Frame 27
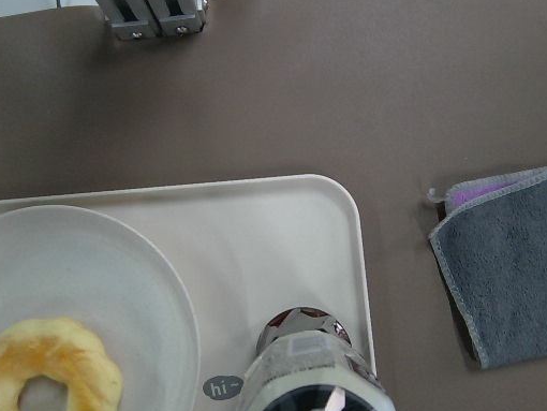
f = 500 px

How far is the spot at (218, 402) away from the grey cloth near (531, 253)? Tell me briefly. Roughly 24.0 cm.
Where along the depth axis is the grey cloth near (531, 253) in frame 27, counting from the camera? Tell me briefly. Estimated at 34.3 cm.
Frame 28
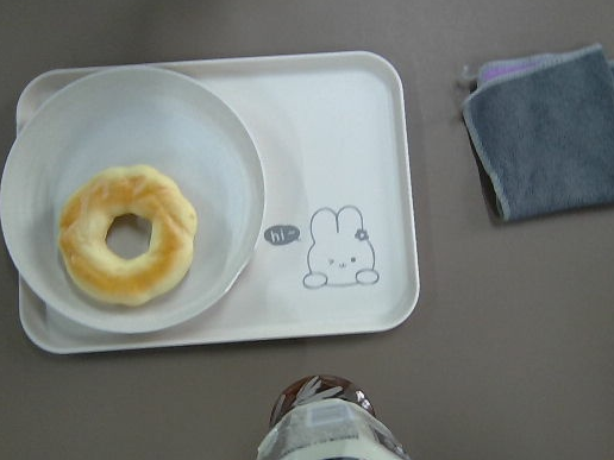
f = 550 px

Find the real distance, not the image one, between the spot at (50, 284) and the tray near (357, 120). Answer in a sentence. They're about 27.3 cm apart.
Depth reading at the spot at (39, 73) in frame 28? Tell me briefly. Close to 45.4 cm.
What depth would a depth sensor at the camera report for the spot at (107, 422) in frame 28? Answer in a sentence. I'd estimate 41.9 cm.
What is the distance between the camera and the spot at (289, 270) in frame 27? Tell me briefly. Close to 35.2 cm.
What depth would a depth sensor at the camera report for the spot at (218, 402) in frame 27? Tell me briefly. Approximately 34.3 cm.
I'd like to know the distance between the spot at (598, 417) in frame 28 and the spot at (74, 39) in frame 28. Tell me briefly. Somewhere around 52.0 cm.
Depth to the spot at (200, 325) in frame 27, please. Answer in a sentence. The camera is 34.9 cm from the spot at (200, 325) in frame 27.
